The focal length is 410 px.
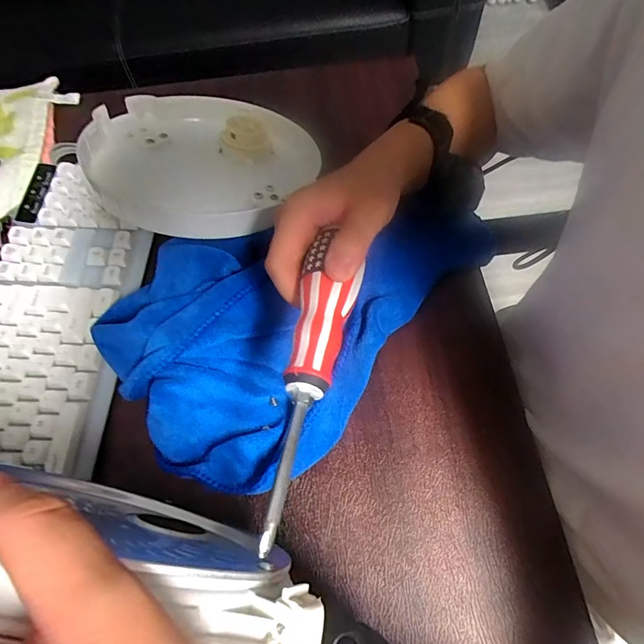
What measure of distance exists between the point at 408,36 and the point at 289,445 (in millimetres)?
1331

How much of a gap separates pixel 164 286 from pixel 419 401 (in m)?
0.218

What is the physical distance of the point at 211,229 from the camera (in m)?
0.314

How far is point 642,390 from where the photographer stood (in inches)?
7.45

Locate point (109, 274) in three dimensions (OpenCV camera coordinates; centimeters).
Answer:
(-18.7, -4.2, 36.0)

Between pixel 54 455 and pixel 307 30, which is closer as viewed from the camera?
pixel 54 455

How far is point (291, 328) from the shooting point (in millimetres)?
328

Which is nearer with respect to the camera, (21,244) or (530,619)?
(530,619)

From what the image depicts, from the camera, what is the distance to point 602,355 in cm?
21.2

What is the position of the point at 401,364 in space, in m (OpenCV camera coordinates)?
(0.065, 0.034, 0.333)

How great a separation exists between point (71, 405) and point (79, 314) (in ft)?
0.253

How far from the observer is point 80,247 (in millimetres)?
373

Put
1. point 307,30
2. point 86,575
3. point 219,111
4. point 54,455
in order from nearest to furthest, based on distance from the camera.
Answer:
point 86,575, point 54,455, point 219,111, point 307,30

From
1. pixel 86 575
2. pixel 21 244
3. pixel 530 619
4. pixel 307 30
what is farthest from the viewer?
pixel 307 30

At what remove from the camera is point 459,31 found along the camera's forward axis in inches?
48.72

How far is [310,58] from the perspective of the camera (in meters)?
1.138

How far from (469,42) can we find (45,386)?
5.010 ft

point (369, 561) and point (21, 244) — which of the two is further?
point (21, 244)

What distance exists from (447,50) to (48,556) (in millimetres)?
1535

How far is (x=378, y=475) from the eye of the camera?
0.299m

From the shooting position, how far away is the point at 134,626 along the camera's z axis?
0.317 ft

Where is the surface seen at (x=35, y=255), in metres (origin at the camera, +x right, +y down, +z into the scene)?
(-0.257, -0.059, 0.366)

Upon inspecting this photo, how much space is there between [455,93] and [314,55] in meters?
0.971
